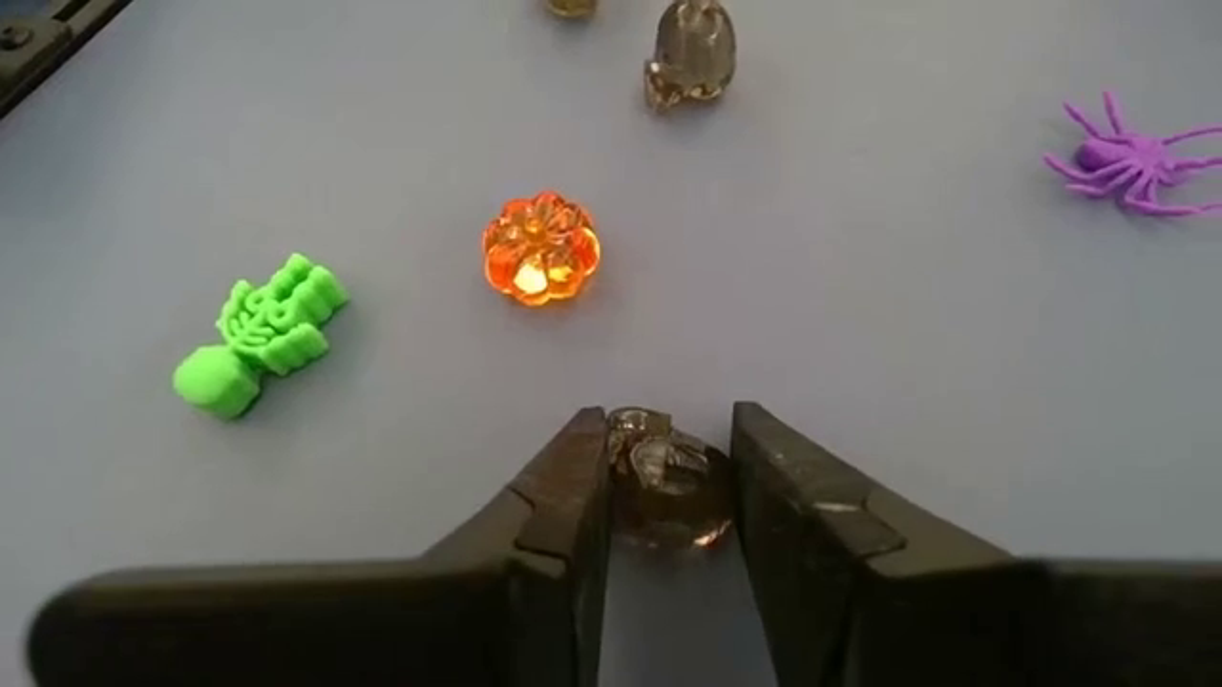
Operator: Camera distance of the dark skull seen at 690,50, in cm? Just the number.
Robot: 13.6
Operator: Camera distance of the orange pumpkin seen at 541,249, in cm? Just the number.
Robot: 12.3
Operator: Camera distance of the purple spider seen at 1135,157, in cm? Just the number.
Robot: 12.7
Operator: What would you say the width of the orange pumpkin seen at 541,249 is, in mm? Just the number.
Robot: 23
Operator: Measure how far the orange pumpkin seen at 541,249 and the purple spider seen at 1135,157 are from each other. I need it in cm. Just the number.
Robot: 12.5
